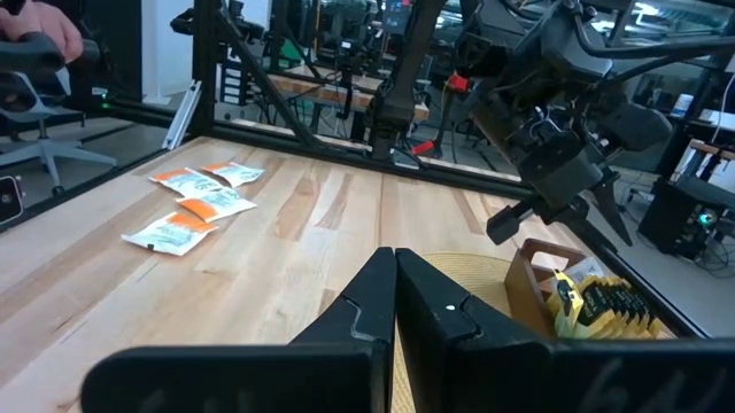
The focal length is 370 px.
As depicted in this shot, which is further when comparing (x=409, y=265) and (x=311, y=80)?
(x=311, y=80)

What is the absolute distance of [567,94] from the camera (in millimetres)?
335

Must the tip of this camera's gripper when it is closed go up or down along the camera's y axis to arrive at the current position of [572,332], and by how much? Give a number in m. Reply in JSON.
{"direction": "down", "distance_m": 0.087}

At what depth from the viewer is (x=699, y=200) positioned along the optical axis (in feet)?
8.824

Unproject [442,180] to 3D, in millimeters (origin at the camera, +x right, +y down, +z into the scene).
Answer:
(158, -49, 771)

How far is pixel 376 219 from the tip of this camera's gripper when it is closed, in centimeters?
44.6

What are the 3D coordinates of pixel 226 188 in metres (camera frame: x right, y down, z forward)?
(-0.202, -0.023, 0.538)

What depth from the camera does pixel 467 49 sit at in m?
0.395

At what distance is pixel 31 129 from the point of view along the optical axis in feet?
5.400

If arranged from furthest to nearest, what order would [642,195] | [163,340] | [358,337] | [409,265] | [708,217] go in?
[642,195] → [708,217] → [163,340] → [409,265] → [358,337]

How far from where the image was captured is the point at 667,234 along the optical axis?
2868mm

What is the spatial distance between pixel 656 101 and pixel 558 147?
4312 mm

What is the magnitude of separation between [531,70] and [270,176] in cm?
43.4

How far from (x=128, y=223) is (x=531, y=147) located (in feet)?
1.447

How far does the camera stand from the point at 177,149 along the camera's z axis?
2.151 ft

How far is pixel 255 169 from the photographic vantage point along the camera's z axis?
63.8 centimetres

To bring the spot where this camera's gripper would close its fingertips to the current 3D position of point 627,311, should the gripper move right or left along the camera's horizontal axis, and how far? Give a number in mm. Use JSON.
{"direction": "right", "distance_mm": 197}

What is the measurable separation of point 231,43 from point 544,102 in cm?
55.2

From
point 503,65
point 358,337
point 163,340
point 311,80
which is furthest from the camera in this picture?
point 311,80

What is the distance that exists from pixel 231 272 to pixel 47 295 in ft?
0.478

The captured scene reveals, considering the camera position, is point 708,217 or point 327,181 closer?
point 327,181

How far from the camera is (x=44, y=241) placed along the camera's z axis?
362mm

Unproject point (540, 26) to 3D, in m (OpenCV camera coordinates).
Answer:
(0.147, -0.150, 0.312)

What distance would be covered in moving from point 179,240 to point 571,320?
0.390m

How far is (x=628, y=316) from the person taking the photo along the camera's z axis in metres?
0.291

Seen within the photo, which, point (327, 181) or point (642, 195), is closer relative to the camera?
point (327, 181)

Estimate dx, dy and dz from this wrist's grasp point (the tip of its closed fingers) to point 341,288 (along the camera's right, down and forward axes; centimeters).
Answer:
(-3.6, 6.9, 28.0)
